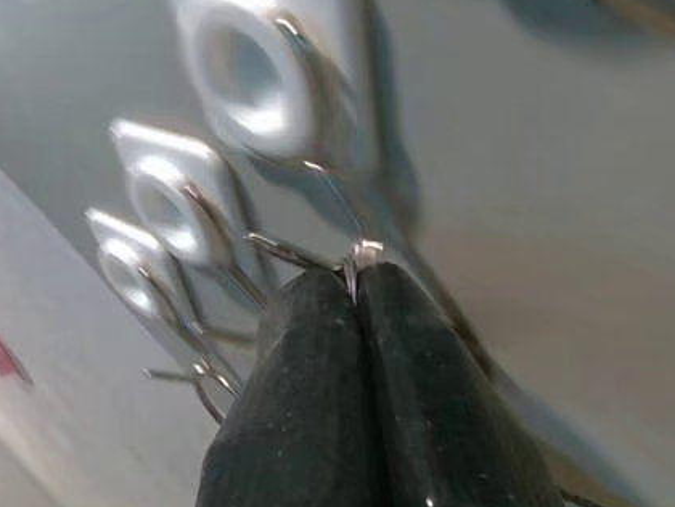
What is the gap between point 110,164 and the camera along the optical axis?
7.10 inches

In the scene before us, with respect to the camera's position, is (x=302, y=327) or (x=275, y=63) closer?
(x=302, y=327)

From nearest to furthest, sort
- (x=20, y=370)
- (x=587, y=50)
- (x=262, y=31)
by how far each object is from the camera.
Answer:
1. (x=587, y=50)
2. (x=262, y=31)
3. (x=20, y=370)

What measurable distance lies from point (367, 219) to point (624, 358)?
0.150 feet

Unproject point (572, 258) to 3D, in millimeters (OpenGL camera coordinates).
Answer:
(31, -1, -88)

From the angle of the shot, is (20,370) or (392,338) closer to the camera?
(392,338)

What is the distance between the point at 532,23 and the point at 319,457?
0.052m

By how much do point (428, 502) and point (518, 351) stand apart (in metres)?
0.056

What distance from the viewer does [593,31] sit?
6.9 cm

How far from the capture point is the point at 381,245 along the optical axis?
0.116 meters

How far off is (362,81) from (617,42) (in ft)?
0.124

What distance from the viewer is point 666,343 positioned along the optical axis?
0.286 ft

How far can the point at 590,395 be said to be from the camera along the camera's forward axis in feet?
0.339

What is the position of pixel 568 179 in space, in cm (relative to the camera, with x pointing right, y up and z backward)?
(2.9, 0.9, -8.2)

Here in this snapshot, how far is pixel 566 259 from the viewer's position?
0.089 meters

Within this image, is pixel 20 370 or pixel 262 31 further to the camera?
pixel 20 370

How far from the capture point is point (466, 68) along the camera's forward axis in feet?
0.273

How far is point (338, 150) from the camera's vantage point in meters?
0.107

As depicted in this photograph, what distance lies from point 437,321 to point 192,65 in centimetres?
6.2

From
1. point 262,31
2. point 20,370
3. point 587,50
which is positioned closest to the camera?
point 587,50

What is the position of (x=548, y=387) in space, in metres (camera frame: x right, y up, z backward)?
(0.035, -0.022, -0.109)

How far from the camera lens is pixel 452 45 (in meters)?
0.083
